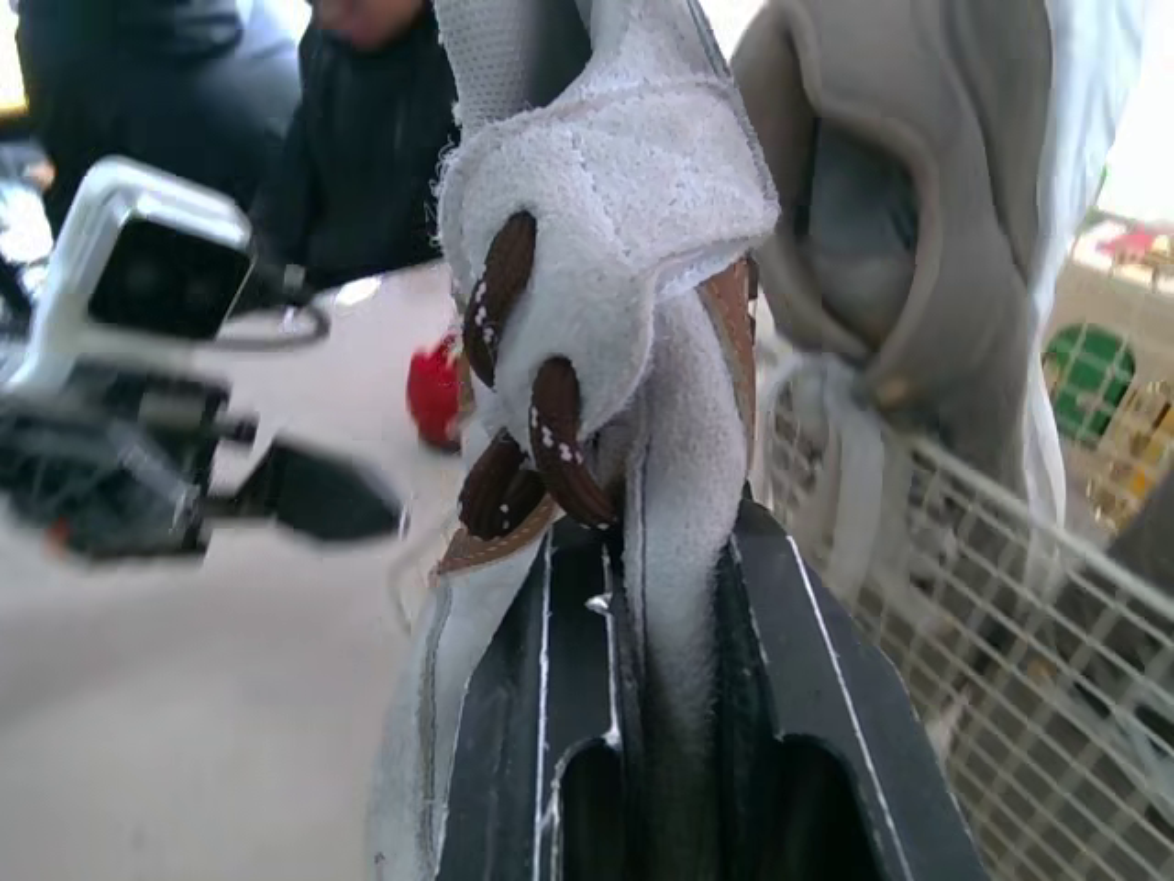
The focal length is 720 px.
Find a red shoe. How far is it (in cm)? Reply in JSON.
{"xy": [433, 380], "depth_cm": 45.4}
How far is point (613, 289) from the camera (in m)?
0.067
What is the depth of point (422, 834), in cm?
8.9
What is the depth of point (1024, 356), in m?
0.190
